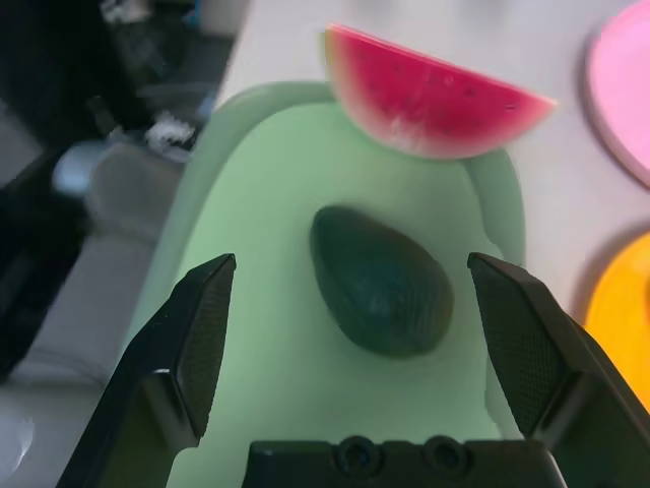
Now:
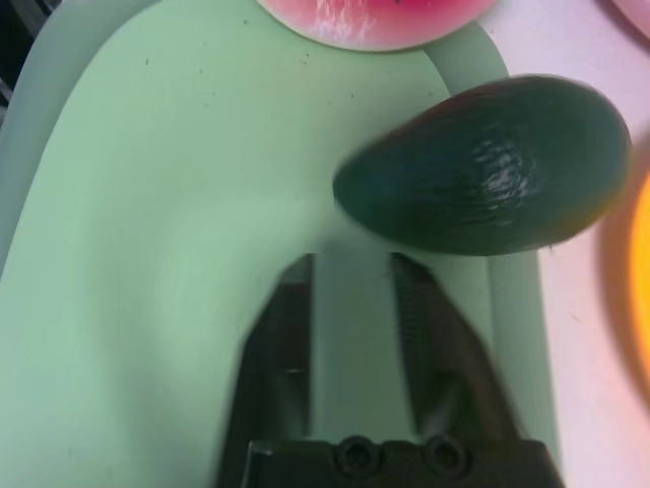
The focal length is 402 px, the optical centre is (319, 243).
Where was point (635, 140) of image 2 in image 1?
[607, 242]
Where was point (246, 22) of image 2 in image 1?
[340, 128]
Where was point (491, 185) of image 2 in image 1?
moved
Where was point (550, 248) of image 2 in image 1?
hidden
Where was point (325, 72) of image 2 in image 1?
[390, 169]
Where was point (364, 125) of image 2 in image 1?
[413, 209]
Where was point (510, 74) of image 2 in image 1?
[521, 183]
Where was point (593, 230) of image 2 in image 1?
[568, 302]
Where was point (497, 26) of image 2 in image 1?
[516, 147]
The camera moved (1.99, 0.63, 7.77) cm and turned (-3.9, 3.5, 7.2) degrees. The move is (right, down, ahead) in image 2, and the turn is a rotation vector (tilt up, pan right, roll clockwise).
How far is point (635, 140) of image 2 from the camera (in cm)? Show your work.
Match in image 1: (607, 242)
Lens distortion: small
With the camera's turn undone = (607, 242) rotated by (3.9, -3.5, -7.2) degrees = (569, 182)
Parallax in x = 569 − 635 = -66 px
Pixels from centre = 569 − 319 = 250 px
Depth = (focal length × move right − pixels from centre × move ahead) / parallax = (402 × 1.99 − 250 × 7.77) / (-66) = (799.98 − 1942.5) / (-66) = -1142.52 / (-66) = 17.3 cm
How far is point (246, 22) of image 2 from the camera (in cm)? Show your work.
Match in image 1: (340, 128)
Lens distortion: small
With the camera's turn undone = (340, 128) rotated by (3.9, -3.5, -7.2) degrees = (299, 98)
Parallax in y = 98 − 22 = 76 px
Pixels from centre = 98 − 243 = -145 px
Depth = (focal length × move down − pixels from centre × move ahead) / parallax = (402 × 0.63 − (-145) × 7.77) / 76 = (253.26 − (-1126.65)) / 76 = 1379.91 / 76 = 18.2 cm
